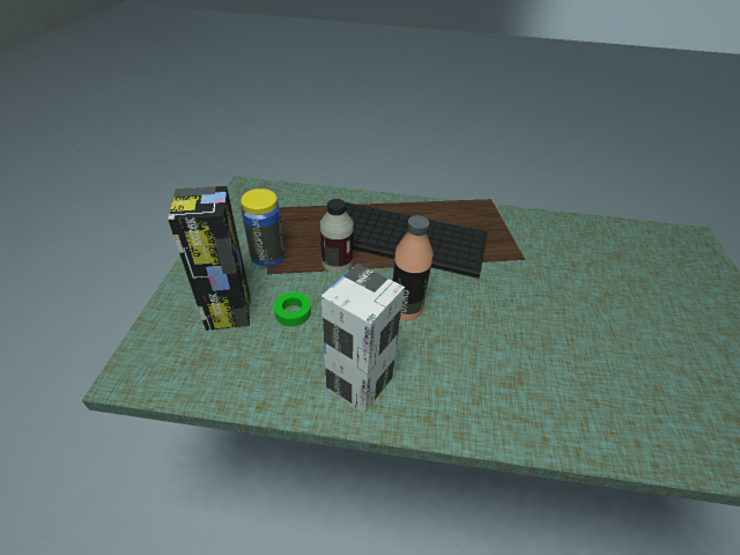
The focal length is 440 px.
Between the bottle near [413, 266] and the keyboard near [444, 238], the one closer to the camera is the bottle.
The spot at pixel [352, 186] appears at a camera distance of 240 centimeters.
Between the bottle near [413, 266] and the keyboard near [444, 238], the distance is 24 centimeters.
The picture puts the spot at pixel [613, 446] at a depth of 58 centimeters.
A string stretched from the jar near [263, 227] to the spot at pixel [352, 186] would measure 172 centimeters.
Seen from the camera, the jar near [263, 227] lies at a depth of 74 centimeters.
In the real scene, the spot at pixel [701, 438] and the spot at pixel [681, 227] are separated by 53 centimeters, point to point.
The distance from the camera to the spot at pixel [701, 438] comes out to 60 centimeters.
